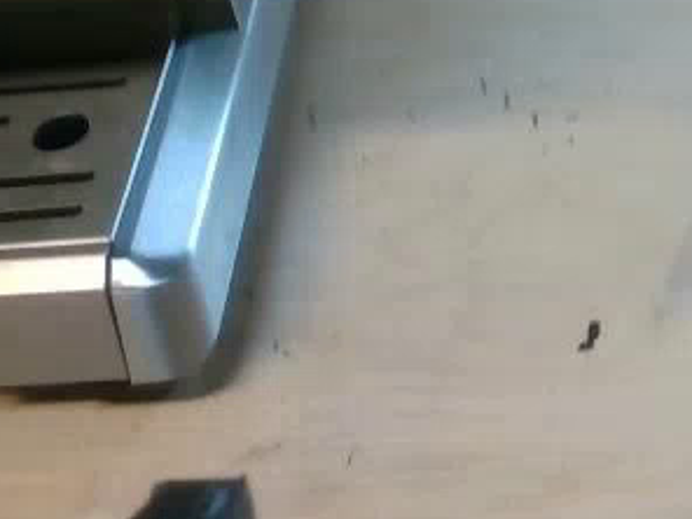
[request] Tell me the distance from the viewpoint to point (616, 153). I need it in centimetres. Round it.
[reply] 52 cm
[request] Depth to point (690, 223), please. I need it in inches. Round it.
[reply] 19 in
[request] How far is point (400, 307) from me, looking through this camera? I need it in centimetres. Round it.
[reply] 49 cm
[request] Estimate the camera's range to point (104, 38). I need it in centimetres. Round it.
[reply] 53 cm
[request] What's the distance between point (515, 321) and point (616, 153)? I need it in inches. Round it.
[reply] 3 in
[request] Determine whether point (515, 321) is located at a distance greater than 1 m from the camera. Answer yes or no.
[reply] no
